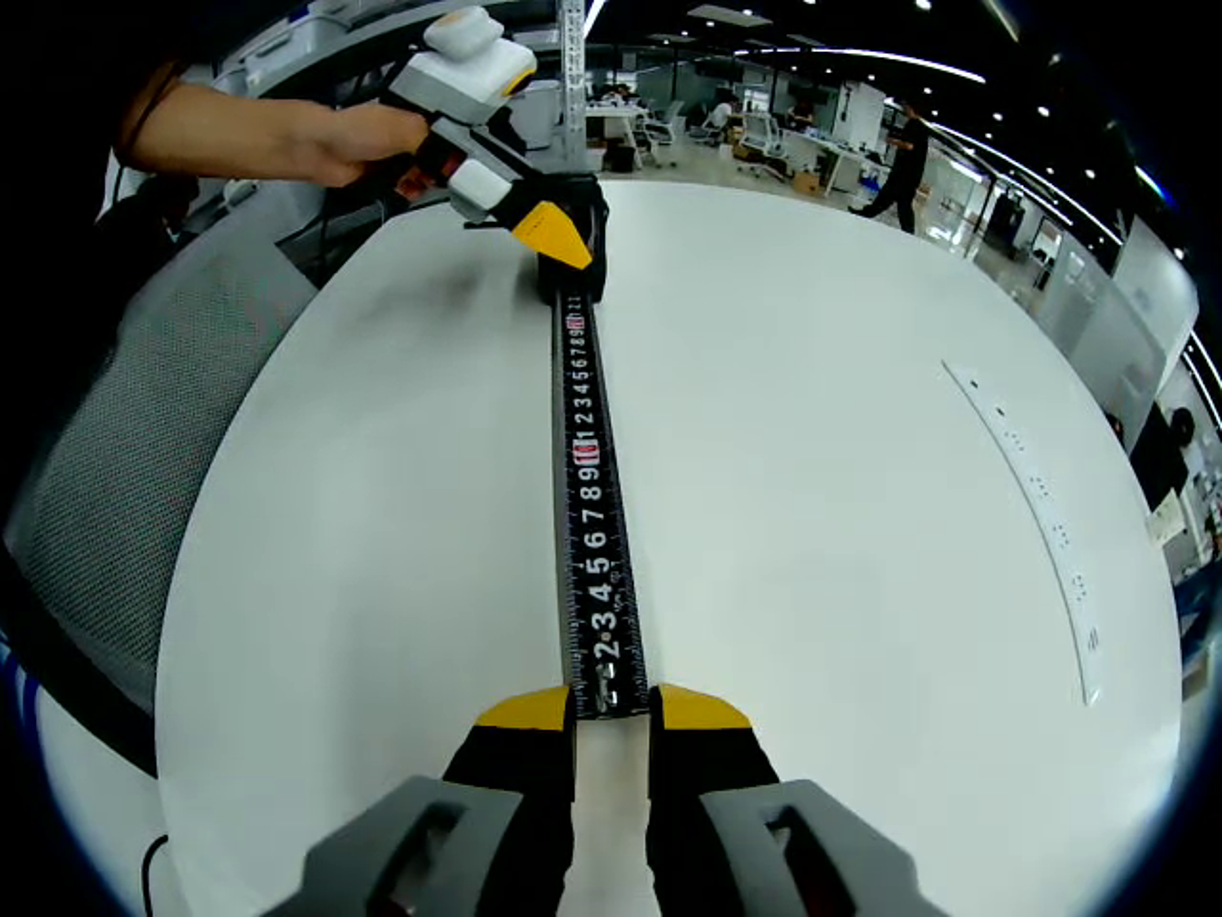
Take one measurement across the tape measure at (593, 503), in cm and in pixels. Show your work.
True size ≈ 2.3 cm
Edge pixels: (557, 508), (620, 500)
Size in the image = √((620 - 557)² + (508 - 500)²) = 64 px
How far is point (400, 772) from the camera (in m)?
0.106
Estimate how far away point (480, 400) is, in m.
0.203
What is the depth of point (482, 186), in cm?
17.2
